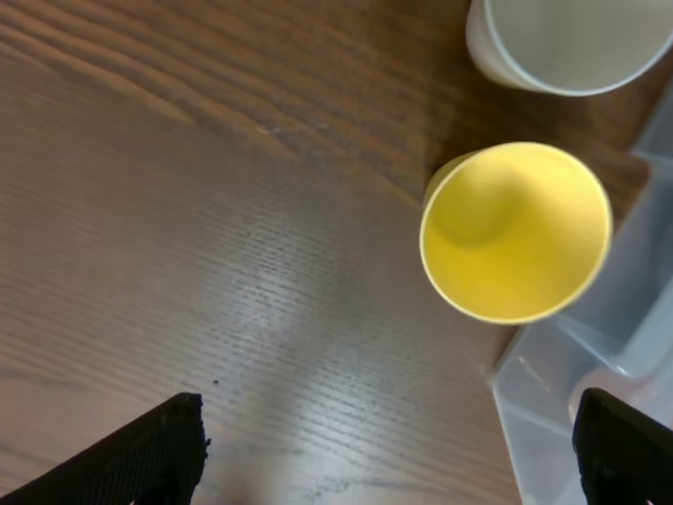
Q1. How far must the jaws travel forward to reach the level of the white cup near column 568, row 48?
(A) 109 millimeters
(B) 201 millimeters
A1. B

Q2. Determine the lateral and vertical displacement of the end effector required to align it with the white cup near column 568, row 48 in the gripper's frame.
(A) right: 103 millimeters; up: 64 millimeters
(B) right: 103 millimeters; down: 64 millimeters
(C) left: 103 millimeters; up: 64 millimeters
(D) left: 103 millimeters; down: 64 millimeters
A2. A

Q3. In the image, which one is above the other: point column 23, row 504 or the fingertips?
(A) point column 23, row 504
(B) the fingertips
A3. B

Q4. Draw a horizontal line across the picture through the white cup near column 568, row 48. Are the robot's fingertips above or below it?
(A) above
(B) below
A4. B

